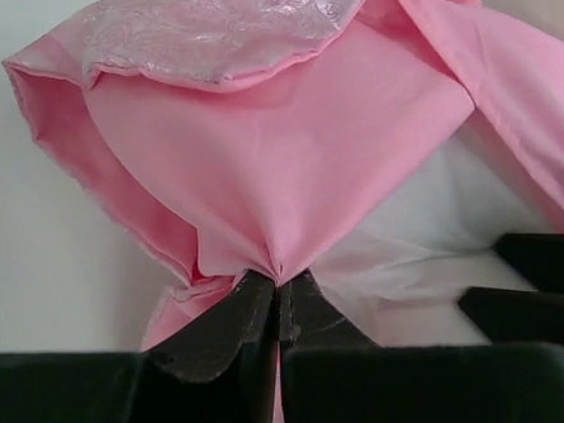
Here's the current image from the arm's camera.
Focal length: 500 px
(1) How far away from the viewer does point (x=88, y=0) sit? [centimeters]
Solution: 37.8
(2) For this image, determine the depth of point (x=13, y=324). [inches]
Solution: 12.4
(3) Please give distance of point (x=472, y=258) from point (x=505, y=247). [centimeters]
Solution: 1.9
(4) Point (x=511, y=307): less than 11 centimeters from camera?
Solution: No.
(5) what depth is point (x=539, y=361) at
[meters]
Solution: 0.033
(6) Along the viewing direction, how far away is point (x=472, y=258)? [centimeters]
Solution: 24.6
